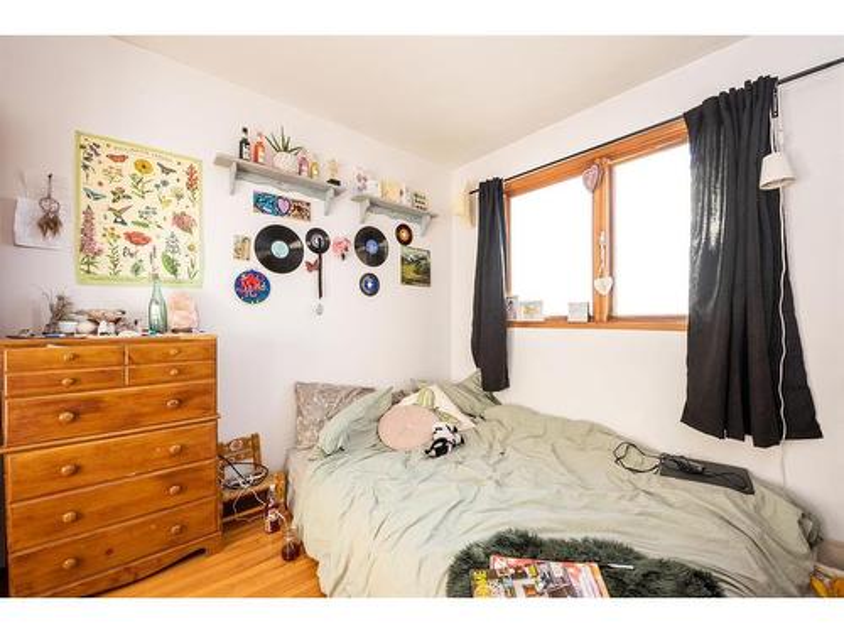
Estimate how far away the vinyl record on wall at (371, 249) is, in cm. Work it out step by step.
Edges: (371, 226), (371, 267)
Actual span ≈ 31.1 cm
Span in pixels = 267 - 226 = 41 px
Focal length ≈ 340 px
Depth = focal length * actual span / span in pixels = 340 * 31.1 / 41 = 257.9 cm
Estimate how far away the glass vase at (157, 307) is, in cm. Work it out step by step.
Edges: (156, 272), (158, 334)
Actual span ≈ 29.4 cm
Span in pixels = sqrt((158 - 156)^2 + (334 - 272)^2) = 62 px
Depth = focal length * actual span / span in pixels = 340 * 29.4 / 62 = 161.2 cm
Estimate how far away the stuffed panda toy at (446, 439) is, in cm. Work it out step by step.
Edges: (429, 441), (463, 441)
Actual span ≈ 19.6 cm
Span in pixels = 463 - 429 = 34 px
Depth = focal length * actual span / span in pixels = 340 * 19.6 / 34 = 196.0 cm
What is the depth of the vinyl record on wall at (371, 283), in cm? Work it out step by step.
Edges: (369, 272), (369, 297)
Actual span ≈ 18.8 cm
Span in pixels = 297 - 272 = 25 px
Depth = focal length * actual span / span in pixels = 340 * 18.8 / 25 = 255.7 cm
